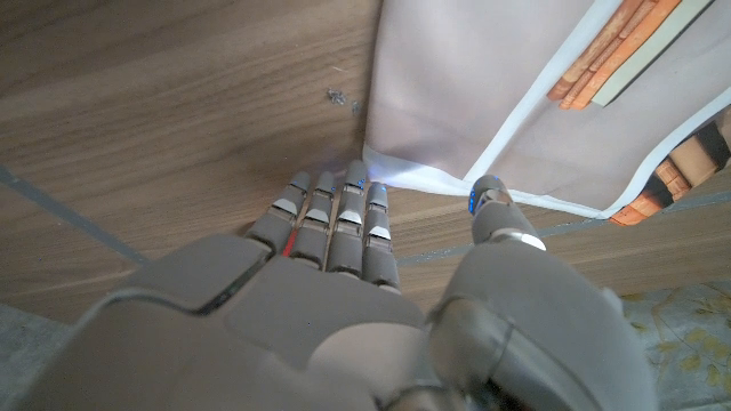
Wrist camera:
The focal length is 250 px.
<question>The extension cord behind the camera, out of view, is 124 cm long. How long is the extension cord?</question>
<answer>124 cm</answer>
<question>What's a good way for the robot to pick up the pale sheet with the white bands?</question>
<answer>Pinch its edge gently and lift slowly.</answer>
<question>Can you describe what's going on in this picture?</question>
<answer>A grey robotic hand reaches over a wood-grain surface toward the edge of a pale, flexible sheet with white bands and orange-brown patterns. A few tiny dark grey bits lie on the wood nearby, and a patterned material with leafy shapes shows in the lower right corner.</answer>
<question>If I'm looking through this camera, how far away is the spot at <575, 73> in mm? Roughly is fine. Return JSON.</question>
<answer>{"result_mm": 157}</answer>
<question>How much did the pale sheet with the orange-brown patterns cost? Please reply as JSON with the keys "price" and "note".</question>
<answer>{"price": null, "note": "The photo doesn't show what it cost, so I can't tell."}</answer>
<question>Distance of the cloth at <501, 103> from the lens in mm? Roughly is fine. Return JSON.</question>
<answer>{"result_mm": 156}</answer>
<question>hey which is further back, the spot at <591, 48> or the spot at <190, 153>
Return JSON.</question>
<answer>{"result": "spot at <190, 153>"}</answer>
